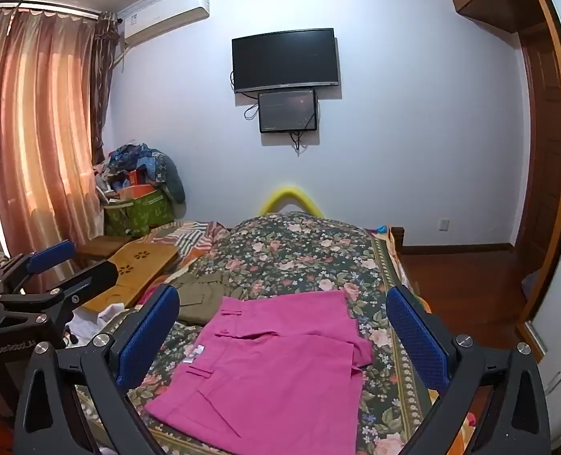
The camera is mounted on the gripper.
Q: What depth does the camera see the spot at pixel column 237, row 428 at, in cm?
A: 25.3 cm
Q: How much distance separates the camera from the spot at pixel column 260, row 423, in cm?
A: 26.4 cm
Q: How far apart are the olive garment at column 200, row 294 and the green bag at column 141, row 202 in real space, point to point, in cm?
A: 133.9 cm
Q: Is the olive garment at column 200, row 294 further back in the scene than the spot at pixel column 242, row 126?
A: No
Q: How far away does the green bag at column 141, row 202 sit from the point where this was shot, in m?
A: 1.633 m
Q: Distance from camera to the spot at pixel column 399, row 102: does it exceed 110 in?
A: No
